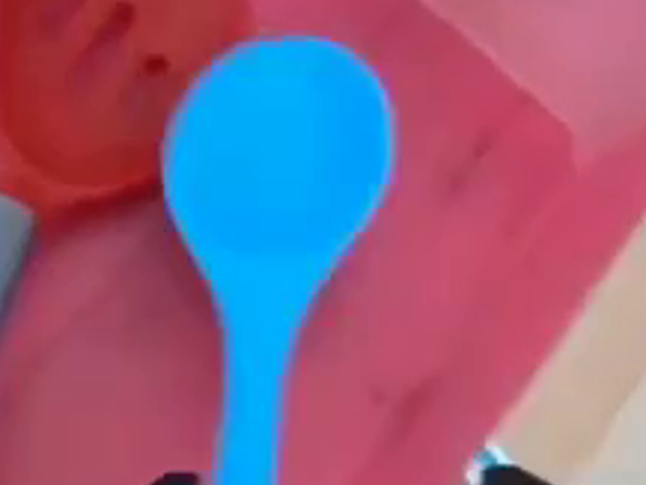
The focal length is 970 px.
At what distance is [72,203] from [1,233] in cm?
2.9

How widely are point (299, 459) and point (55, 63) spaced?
123mm

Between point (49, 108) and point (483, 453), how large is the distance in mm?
147

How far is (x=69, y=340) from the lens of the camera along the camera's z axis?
0.794 ft

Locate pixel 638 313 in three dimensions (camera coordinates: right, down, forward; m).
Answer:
(0.095, 0.022, 0.296)

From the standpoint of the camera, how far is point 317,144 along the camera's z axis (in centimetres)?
24.9

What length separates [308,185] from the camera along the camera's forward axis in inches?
9.49

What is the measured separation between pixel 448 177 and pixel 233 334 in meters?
0.11

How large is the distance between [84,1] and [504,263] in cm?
14.0

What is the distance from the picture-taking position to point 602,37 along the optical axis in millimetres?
292

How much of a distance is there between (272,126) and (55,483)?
105mm

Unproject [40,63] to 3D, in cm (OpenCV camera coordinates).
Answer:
(-7.5, -4.7, 25.8)

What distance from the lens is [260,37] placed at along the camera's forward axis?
0.30 metres

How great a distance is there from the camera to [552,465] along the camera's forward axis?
267 mm

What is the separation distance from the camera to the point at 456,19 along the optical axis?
318 mm

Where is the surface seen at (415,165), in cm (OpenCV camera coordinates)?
(2.7, -2.2, 29.4)

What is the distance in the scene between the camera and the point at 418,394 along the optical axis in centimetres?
26.4

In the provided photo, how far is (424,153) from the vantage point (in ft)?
0.97
